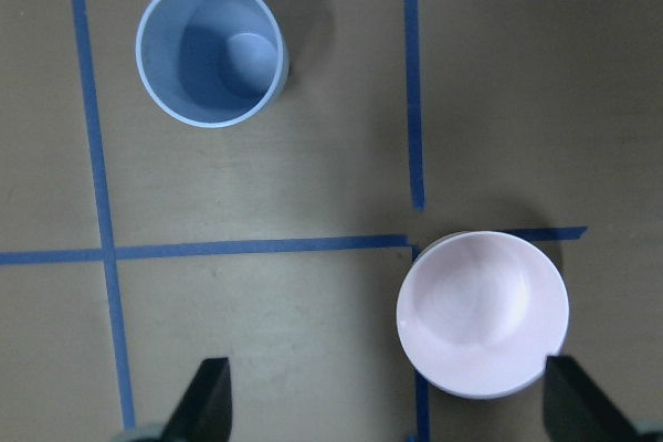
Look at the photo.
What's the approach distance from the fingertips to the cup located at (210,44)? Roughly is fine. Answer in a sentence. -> The remaining forward travel before the fingers are even with the cup located at (210,44) is 21 centimeters.
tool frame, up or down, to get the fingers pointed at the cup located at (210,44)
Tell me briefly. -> Move up.
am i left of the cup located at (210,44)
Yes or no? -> no
